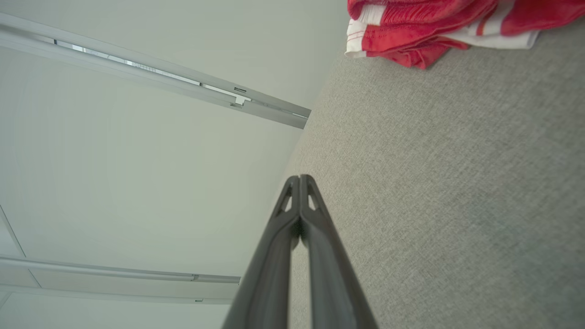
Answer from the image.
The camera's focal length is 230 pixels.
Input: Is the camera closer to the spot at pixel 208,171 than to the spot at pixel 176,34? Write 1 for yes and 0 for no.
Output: 0
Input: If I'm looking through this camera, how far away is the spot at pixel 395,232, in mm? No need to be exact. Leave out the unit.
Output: 167
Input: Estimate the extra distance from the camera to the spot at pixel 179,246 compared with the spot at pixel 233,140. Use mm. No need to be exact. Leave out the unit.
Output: 209
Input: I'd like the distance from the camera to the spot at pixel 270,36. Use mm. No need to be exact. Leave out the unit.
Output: 602
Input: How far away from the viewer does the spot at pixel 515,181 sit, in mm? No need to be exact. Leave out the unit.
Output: 108
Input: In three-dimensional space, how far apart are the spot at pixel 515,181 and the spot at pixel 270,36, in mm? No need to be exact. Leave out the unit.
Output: 632
